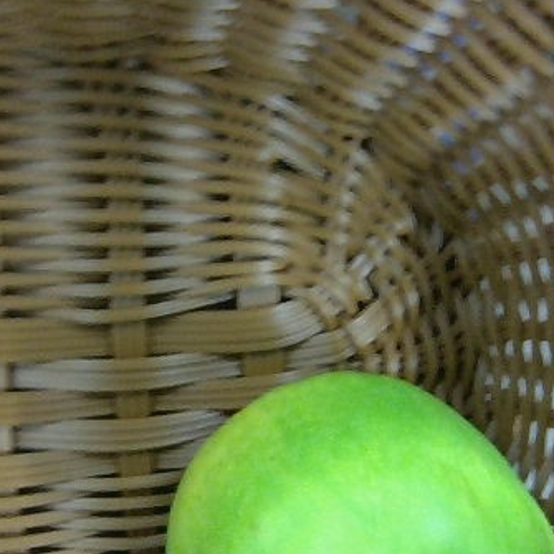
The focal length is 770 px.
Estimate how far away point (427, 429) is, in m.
0.161
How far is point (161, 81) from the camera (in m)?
0.184
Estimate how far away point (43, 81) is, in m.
0.179
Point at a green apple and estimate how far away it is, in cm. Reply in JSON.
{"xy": [361, 549], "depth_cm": 14.2}
